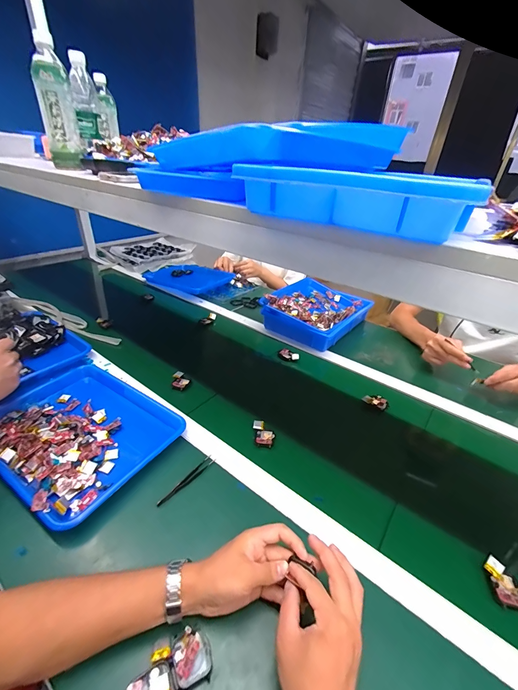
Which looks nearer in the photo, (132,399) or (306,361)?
(132,399)

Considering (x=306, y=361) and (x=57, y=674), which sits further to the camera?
(x=306, y=361)

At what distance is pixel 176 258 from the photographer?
1393mm

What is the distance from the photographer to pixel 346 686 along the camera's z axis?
265mm

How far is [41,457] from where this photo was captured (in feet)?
1.609

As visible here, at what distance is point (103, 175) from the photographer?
1.549ft

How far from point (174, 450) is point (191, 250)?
1.107 m

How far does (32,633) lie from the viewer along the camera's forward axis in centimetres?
28.9

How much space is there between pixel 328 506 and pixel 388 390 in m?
0.424

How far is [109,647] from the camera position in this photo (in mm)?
321

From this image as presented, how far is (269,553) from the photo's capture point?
37.3 cm

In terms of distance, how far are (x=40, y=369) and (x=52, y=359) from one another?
0.163 feet

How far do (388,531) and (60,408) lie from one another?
0.630 m

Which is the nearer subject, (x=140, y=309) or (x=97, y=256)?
(x=140, y=309)

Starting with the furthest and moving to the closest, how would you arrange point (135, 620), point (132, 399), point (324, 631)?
point (132, 399) > point (135, 620) > point (324, 631)

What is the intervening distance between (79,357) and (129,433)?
0.284m

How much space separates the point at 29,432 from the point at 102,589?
319mm

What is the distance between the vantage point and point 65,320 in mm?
880

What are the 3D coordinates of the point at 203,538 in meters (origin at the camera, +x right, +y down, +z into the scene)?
(-0.083, 0.288, 0.450)

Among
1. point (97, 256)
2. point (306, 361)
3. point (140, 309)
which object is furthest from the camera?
point (97, 256)

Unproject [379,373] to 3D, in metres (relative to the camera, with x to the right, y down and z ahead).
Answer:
(0.326, 0.078, 0.822)

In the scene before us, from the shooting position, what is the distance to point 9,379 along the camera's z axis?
0.500m

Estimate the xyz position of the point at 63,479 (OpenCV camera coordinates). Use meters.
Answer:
(-0.308, 0.212, 0.477)
